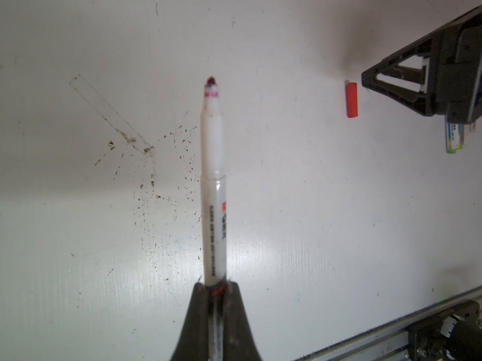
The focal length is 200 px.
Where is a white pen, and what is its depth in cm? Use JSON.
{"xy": [214, 205], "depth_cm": 8.3}
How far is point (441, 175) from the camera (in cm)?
35.3
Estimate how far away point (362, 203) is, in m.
0.296
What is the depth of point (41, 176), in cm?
17.3
